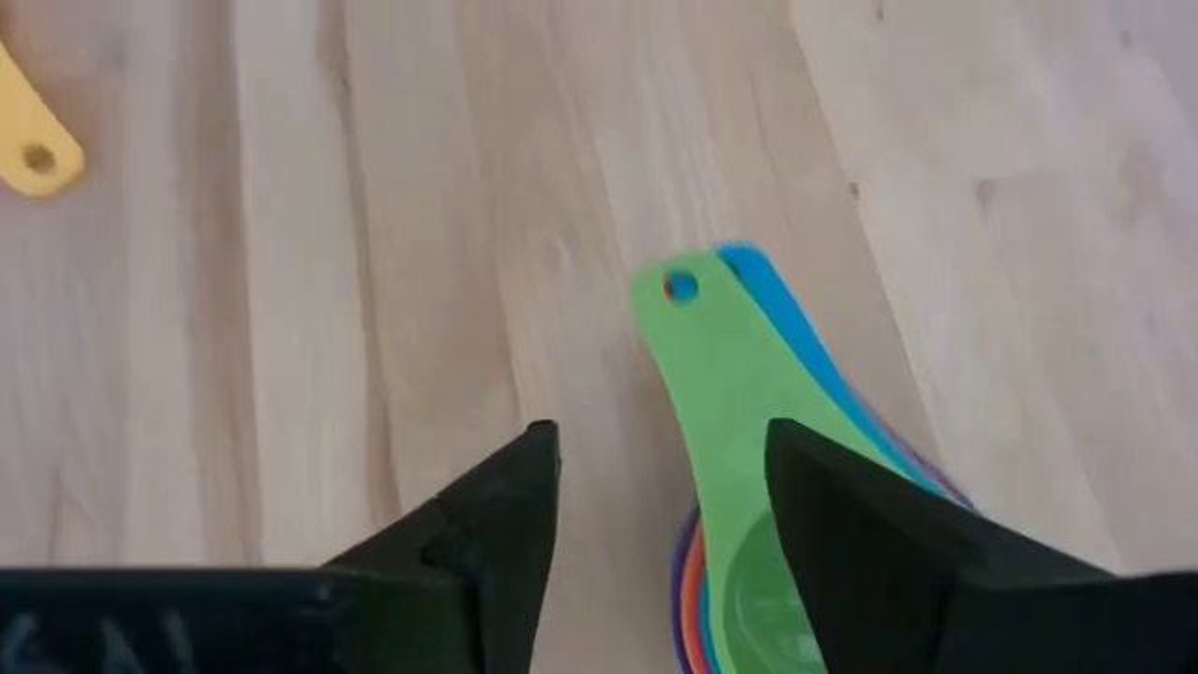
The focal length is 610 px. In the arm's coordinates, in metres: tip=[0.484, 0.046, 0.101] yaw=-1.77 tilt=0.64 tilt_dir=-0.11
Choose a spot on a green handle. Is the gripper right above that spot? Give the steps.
Green handle: at (721, 405)
Where the gripper would land: (653, 478)
Offset right in the picture ≈ 0.017 m
Offset up in the picture ≈ 0.014 m
Picture right, in the arm's axes = (cos(yaw), sin(yaw)) = (cos(-1.77), sin(-1.77)) = (-0.198, -0.980)
Picture up, in the arm's axes = (-sin(yaw), cos(yaw)) = (0.980, -0.198)
Move = offset right * picture right + offset up * picture up = 0.017 * (-0.198, -0.980) + 0.014 * (0.980, -0.198) = (0.010, -0.019) m
New position = tip + move = (0.484, 0.046) + (0.010, -0.019) = (0.494, 0.027) m
Distance to move = sqrt(0.010^2 + (-0.019)^2) = 0.021 m
Lined up (within 0.02 m)? 0.021 >= 0.02, so no
